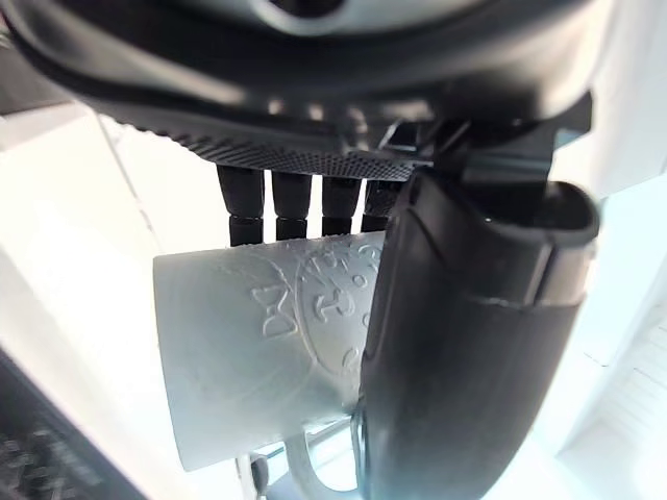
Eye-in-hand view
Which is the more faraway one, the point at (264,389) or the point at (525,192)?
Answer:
The point at (264,389).
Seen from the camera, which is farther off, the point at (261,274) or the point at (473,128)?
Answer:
The point at (261,274).
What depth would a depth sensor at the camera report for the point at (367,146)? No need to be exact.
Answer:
About 61 mm.
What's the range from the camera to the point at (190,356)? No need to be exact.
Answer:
About 89 mm.
